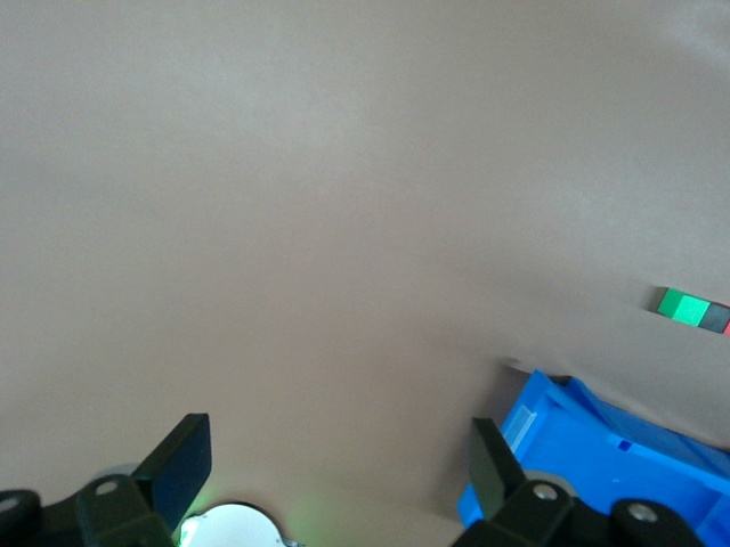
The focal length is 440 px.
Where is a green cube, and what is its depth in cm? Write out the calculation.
Pixel: (686, 308)
Edge pixels: (678, 321), (688, 294)
Apparent span = √((688 - 678)² + (321 - 294)²) = 29 px
Actual span ≈ 3.8 cm
Distance = focal length · actual span / apparent span = 440 · 3.8 / 29 = 57.7 cm
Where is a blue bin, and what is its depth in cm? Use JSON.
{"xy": [632, 449], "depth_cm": 49.1}
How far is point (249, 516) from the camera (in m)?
0.706
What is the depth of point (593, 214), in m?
0.574
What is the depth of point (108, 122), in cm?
58.4
